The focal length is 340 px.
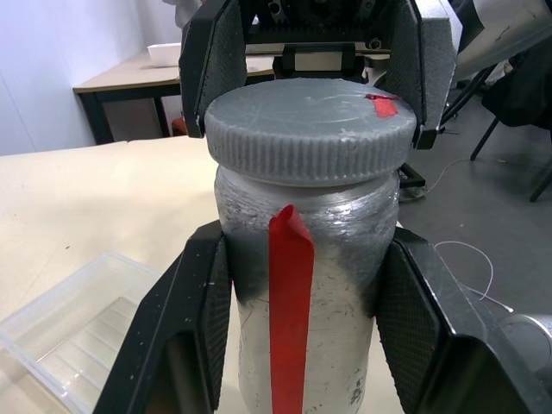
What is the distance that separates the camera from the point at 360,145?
2.40 inches

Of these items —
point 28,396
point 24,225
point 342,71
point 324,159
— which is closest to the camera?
point 324,159

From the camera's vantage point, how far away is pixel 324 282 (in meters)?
0.074

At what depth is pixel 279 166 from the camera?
0.062 meters

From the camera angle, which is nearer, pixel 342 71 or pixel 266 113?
pixel 266 113

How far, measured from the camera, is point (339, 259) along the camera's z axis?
0.071m

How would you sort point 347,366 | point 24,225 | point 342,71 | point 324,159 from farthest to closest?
point 24,225 → point 342,71 → point 347,366 → point 324,159

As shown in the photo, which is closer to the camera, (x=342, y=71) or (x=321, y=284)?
(x=321, y=284)

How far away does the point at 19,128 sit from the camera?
861 mm

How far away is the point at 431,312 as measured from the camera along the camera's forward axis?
0.061m

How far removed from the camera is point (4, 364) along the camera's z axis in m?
0.259

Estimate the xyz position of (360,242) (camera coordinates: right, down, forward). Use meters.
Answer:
(0.018, 0.007, 0.071)

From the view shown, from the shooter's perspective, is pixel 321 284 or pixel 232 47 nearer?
pixel 321 284

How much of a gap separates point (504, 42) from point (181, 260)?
0.305m

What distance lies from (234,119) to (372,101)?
0.105 ft

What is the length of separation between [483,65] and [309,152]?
0.982ft

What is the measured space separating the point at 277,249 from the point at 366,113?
0.111ft

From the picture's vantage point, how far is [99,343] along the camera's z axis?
0.890 ft

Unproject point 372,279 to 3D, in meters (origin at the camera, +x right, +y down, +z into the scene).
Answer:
(0.022, 0.017, 0.079)

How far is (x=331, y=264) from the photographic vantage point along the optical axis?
0.072 m

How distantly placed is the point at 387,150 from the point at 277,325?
0.152 ft

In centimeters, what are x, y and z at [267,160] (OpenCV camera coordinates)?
(-0.2, -0.9, 6.3)
